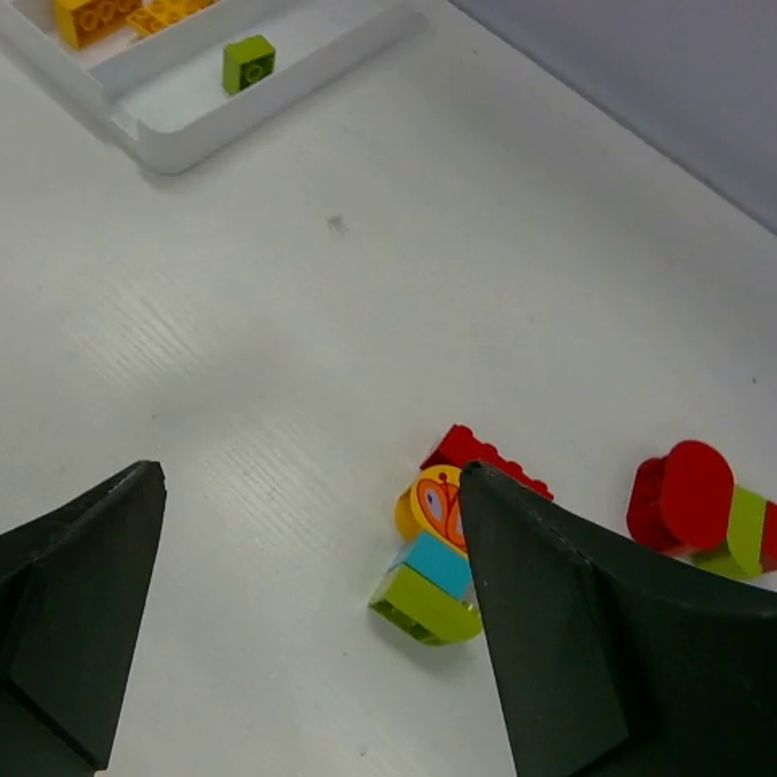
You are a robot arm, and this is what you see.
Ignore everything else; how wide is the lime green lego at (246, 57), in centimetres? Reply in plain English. The lime green lego at (246, 57) has a width of 4 cm.
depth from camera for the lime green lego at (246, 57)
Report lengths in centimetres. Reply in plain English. The camera sees the lime green lego at (246, 57) at a depth of 43 cm.
